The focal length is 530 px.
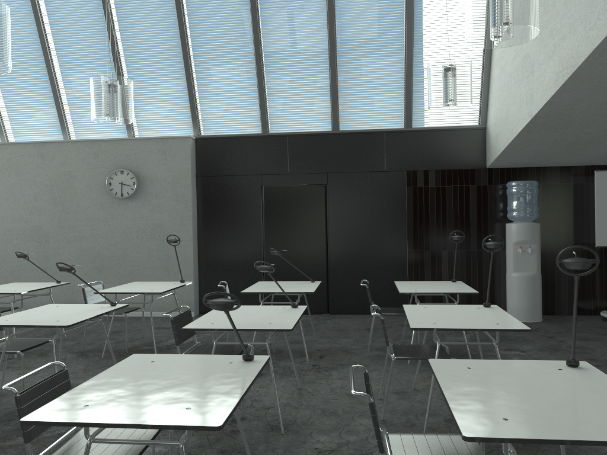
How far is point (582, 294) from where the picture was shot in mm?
6937

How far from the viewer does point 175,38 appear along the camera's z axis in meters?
7.11

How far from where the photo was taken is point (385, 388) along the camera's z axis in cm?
409

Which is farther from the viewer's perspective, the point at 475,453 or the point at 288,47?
the point at 288,47

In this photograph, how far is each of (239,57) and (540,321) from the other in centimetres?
522

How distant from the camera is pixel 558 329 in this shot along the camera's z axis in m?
6.12

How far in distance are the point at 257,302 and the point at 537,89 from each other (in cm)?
448

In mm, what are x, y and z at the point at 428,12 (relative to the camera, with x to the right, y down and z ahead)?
(1594, -2732, 6684)

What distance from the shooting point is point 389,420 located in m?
3.46

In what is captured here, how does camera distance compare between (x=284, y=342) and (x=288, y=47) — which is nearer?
(x=284, y=342)

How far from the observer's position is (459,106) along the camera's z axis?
4534 mm

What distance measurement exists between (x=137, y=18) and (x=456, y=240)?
5.26m

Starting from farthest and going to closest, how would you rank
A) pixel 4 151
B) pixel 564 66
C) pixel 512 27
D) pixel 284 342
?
pixel 4 151
pixel 284 342
pixel 564 66
pixel 512 27

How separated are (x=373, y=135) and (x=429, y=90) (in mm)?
2863

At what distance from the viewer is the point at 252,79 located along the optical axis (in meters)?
7.19

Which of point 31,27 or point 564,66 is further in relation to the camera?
point 31,27

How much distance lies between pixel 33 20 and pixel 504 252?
7.16 metres

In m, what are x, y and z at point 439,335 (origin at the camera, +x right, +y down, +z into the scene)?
(1.54, 1.22, 5.95)

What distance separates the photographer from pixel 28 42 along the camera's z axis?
7342 mm

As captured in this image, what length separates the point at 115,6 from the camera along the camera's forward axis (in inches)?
279

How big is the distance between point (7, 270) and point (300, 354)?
4.98 m

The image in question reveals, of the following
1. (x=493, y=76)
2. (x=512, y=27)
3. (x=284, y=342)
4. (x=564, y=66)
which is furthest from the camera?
(x=493, y=76)

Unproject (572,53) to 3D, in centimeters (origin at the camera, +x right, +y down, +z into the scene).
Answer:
(213, -138, 416)
